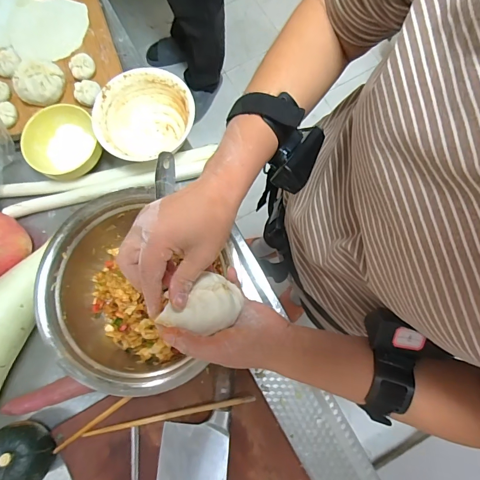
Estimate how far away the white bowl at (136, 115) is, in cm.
54.0
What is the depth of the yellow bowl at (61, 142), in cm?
53.6
